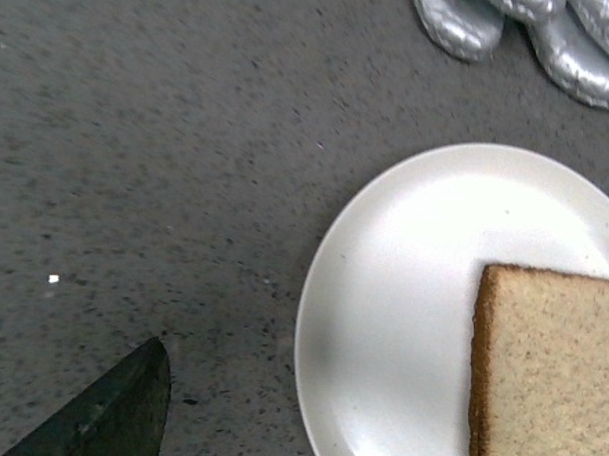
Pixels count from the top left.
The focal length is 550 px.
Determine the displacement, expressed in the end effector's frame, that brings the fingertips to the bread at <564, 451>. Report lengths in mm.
right: 84 millimetres, down: 121 millimetres and forward: 79 millimetres

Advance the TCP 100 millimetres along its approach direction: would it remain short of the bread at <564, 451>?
no

